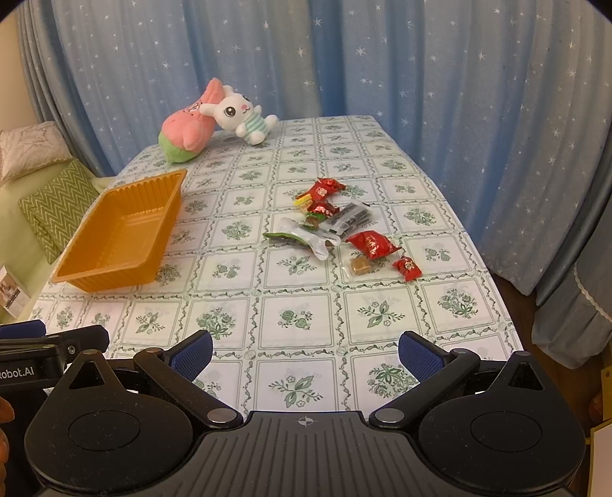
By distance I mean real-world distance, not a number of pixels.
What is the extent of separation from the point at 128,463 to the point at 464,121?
1040mm

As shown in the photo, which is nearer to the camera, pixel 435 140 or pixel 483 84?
pixel 483 84

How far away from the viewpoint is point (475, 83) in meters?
0.64

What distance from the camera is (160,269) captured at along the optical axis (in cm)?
41.5

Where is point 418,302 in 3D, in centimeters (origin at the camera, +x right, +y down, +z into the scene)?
(13.8, 4.6, 33.0)

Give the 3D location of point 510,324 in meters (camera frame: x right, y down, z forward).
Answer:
(0.256, 0.075, 0.284)

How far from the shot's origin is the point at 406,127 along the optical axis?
2.890ft

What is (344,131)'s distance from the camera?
0.72m

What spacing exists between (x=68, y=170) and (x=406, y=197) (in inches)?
59.23

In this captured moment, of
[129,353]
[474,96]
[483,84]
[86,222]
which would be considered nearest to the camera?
[129,353]

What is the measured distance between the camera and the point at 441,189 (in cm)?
97.8

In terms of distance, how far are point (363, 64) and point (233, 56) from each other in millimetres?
436

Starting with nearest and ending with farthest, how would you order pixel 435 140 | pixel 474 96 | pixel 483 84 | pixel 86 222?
pixel 86 222, pixel 483 84, pixel 474 96, pixel 435 140

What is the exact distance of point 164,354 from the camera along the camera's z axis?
0.09 m

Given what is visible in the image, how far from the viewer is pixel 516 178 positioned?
0.88 metres

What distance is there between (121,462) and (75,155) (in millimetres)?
1747

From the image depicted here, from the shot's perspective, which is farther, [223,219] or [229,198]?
[229,198]

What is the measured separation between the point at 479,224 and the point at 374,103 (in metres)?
0.66

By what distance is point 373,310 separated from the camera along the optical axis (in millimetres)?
331

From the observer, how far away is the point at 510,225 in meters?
1.04

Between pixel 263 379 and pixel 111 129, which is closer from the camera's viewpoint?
pixel 263 379

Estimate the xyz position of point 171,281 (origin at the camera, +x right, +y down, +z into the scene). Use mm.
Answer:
(-199, 25, 394)

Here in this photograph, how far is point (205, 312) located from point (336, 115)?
31.90 inches
